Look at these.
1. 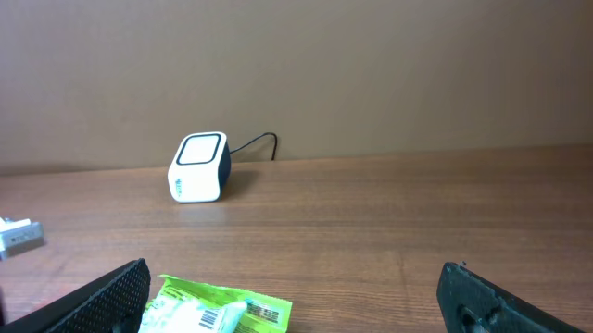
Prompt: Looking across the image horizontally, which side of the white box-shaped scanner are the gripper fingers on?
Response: right

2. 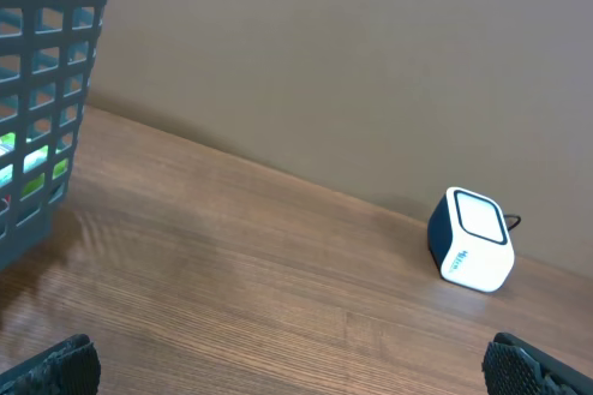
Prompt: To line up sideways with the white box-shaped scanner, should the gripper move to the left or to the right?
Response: right

